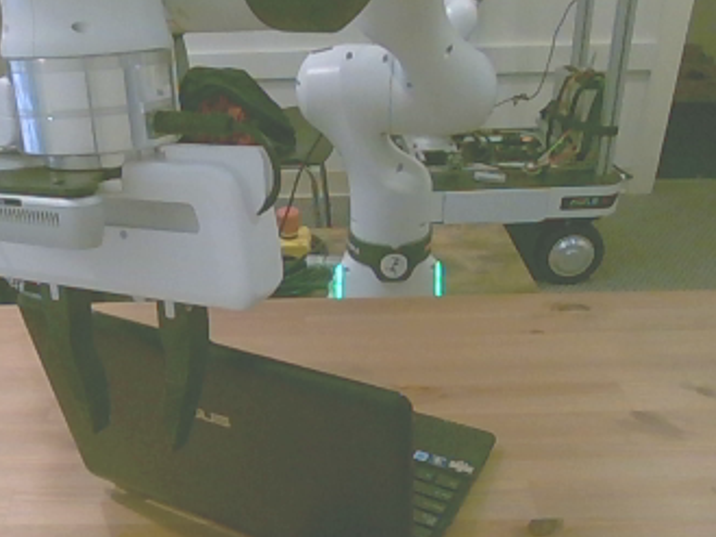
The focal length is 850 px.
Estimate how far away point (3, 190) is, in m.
0.473
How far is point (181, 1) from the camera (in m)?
0.451
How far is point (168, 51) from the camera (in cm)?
41.6
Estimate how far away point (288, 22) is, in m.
0.445
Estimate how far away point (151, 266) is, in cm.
43.7
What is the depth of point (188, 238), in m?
0.418
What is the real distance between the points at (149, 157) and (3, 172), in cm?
9.6
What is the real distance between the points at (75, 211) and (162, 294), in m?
0.067
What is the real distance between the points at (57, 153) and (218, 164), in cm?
8.0
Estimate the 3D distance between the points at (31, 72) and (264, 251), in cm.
13.7
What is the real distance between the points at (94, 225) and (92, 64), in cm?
8.6
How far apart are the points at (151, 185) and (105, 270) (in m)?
0.060
